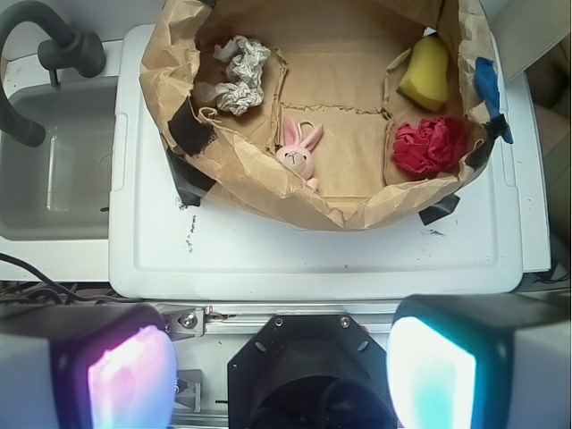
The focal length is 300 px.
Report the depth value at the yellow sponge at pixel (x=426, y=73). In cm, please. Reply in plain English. About 26 centimetres.
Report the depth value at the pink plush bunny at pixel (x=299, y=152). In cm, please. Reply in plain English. About 26 centimetres.
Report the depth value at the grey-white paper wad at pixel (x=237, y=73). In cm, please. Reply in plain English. About 26 centimetres.
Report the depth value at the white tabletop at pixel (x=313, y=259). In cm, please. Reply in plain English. About 27 centimetres.
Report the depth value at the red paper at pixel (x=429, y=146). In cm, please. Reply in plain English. About 25 centimetres.
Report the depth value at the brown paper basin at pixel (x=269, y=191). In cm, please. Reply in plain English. About 17 centimetres.
